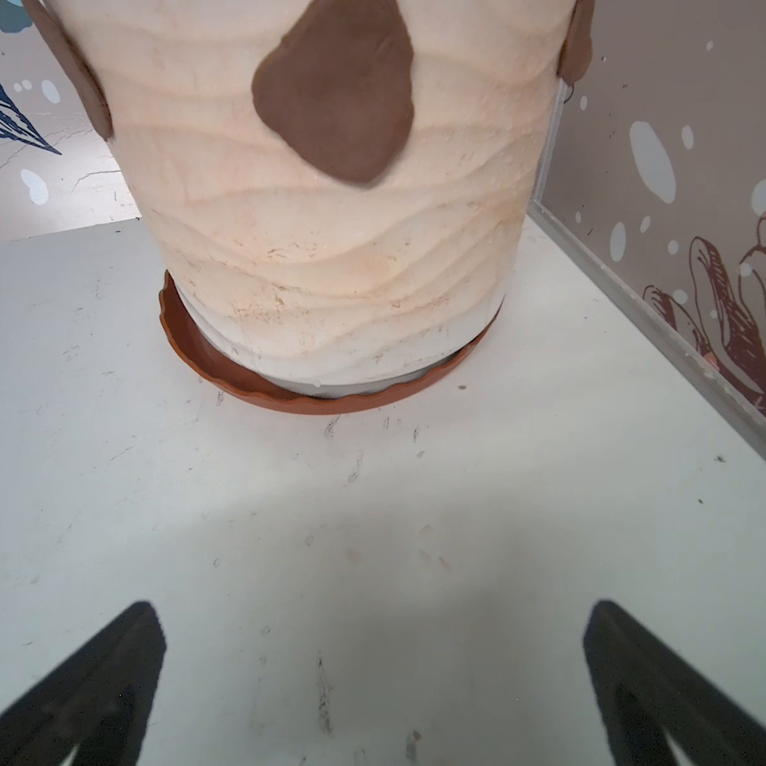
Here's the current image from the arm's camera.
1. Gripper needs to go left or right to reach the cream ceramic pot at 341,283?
left
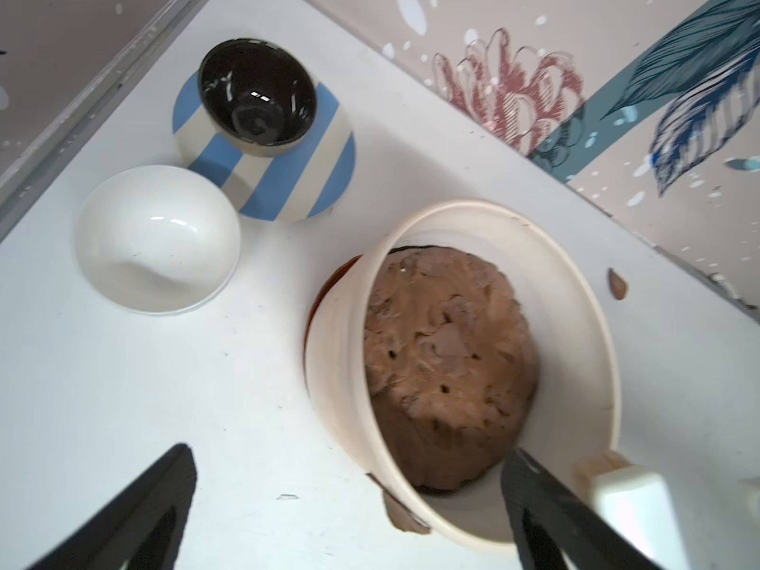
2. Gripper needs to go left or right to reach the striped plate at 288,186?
left
